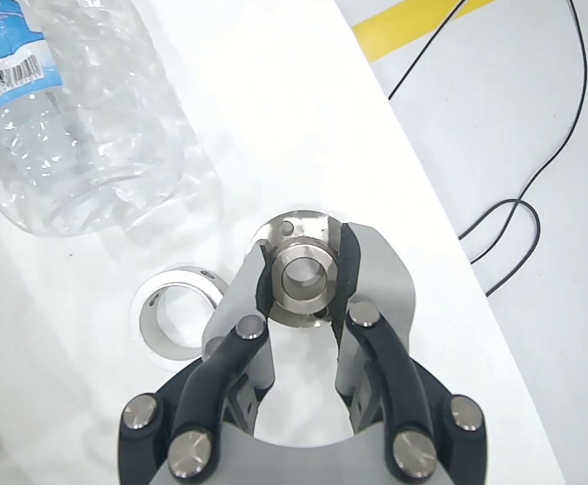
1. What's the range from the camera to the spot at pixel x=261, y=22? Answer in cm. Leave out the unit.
14.7
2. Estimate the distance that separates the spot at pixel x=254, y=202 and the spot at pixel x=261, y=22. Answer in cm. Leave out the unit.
9.1
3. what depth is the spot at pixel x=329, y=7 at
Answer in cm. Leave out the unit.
14.3
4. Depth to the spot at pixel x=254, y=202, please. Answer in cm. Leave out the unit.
15.3
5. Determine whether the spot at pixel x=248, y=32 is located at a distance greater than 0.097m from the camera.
yes
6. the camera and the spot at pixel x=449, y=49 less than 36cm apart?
no
